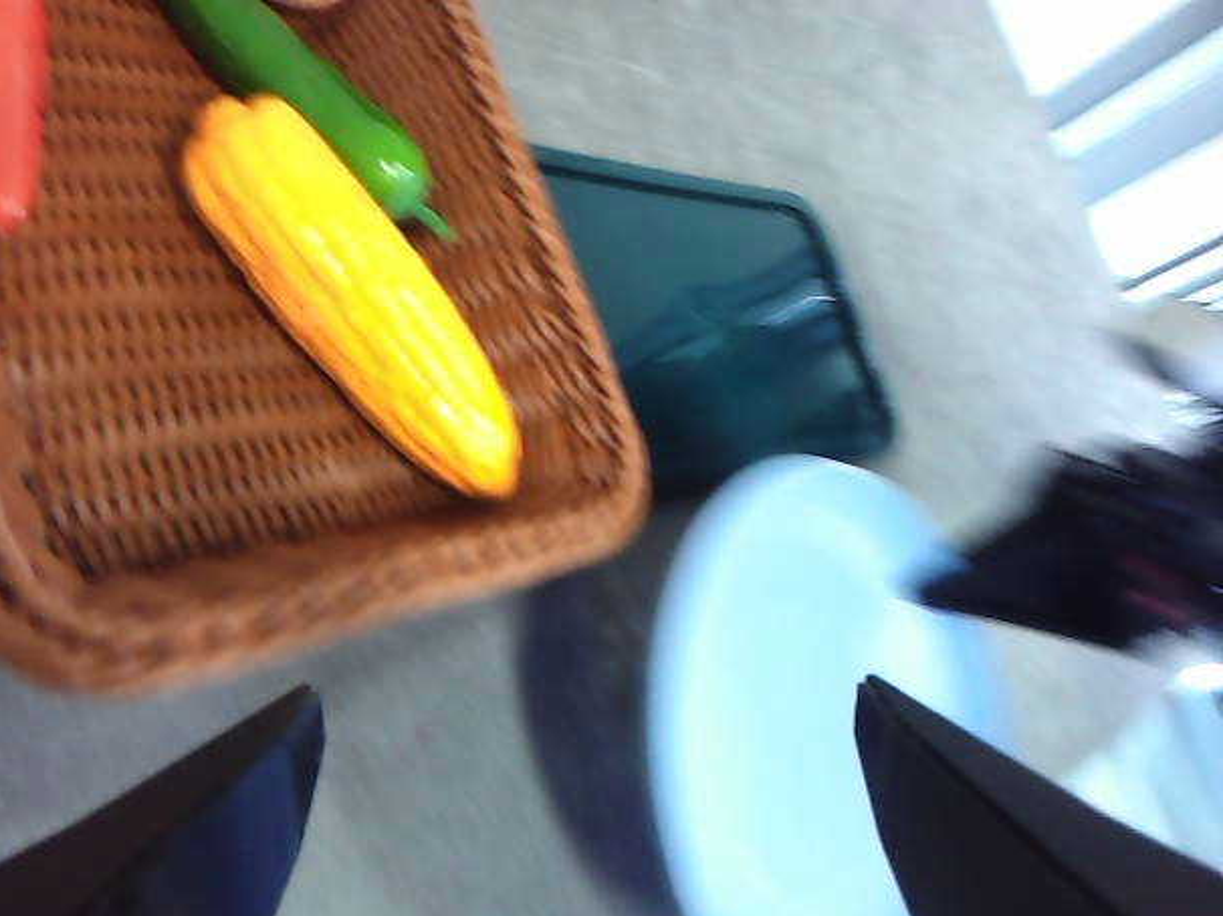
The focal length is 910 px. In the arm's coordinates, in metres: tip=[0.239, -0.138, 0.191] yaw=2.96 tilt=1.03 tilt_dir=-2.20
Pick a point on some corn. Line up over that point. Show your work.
Corn: at (319, 251)
Where the gripper would land: (217, 866)
Error right in the picture ≈ -0.021 m, after correcting for the viewing angle (in raw pixels, the point is right of the landing spot)
Error up in the picture ≈ 0.161 m
Picture right, in the arm's axes = (cos(yaw), sin(yaw)) = (cos(2.96), sin(2.96)) = (-0.984, 0.181)
Picture up, in the arm's axes = (-sin(yaw), cos(yaw)) = (-0.181, -0.984)
Move = error right × picture right + error up × picture up = -0.021 × (-0.984, 0.181) + 0.161 × (-0.181, -0.984) = (-0.008, -0.162) m
Goal = tip + move = (0.239, -0.138) + (-0.008, -0.162) = (0.231, -0.300) m
Distance to move = √((-0.008)² + (-0.162)²) = 0.162 m
Lined up before the move (within 0.02 m)? 0.162 ≥ 0.02, so no
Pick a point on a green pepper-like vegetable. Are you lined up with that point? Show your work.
Green pepper-like vegetable: at (239, 39)
Where the gripper would land: (217, 866)
Error right in the picture ≈ -0.056 m, after correcting for the viewing angle (in raw pixels, the point is right of the landing spot)
Error up in the picture ≈ 0.245 m
Picture right, in the arm's axes = (cos(yaw), sin(yaw)) = (cos(2.96), sin(2.96)) = (-0.984, 0.181)
Picture up, in the arm's axes = (-sin(yaw), cos(yaw)) = (-0.181, -0.984)
Move = error right × picture right + error up × picture up = -0.056 × (-0.984, 0.181) + 0.245 × (-0.181, -0.984) = (0.011, -0.251) m
Goal = tip + move = (0.239, -0.138) + (0.011, -0.251) = (0.250, -0.389) m
Distance to move = √(0.011² + (-0.251)²) = 0.251 m
Lined up (within 0.02 m)? 0.251 ≥ 0.02, so no
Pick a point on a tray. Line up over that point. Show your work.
Tray: at (170, 509)
Where the gripper would land: (217, 866)
Error right in the picture ≈ -0.036 m
Error up in the picture ≈ 0.090 m
Picture right, in the arm's axes = (cos(yaw), sin(yaw)) = (cos(2.96), sin(2.96)) = (-0.984, 0.181)
Picture up, in the arm's axes = (-sin(yaw), cos(yaw)) = (-0.181, -0.984)
Move = error right × picture right + error up × picture up = -0.036 × (-0.984, 0.181) + 0.090 × (-0.181, -0.984) = (0.019, -0.095) m
Goal = tip + move = (0.239, -0.138) + (0.019, -0.095) = (0.258, -0.233) m
Distance to move = √(0.019² + (-0.095)²) = 0.097 m
Lined up before the move (within 0.02 m)? 0.097 ≥ 0.02, so no
